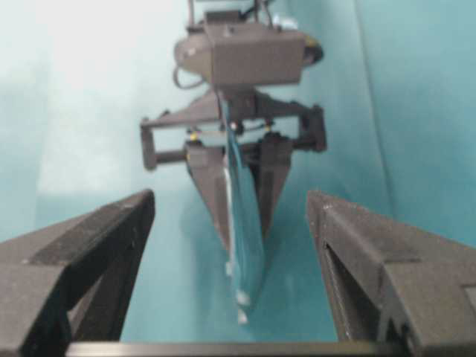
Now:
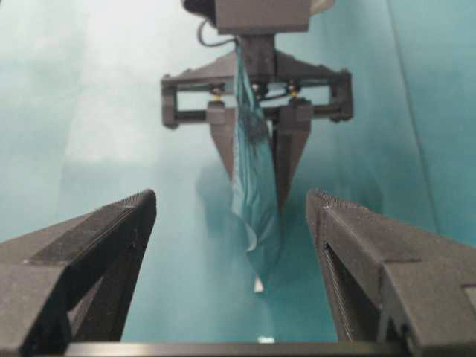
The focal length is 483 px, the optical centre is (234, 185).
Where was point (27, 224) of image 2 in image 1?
hidden
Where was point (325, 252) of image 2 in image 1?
on the gripper
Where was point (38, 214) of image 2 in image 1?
hidden
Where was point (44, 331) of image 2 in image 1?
on the gripper
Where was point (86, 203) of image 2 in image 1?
hidden
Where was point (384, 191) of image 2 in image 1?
hidden
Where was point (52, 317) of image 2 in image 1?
on the gripper
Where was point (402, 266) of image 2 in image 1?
on the gripper
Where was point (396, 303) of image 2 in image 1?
on the gripper
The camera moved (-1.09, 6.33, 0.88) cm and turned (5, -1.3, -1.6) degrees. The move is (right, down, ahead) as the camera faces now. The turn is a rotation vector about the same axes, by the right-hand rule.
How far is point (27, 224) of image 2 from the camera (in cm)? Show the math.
Same point in image 1: hidden, so can't triangulate
Depth ≈ 41.9 cm
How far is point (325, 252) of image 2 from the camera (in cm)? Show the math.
Same point in image 1: it moves with the camera, so can't triangulate
Depth ≈ 13.1 cm
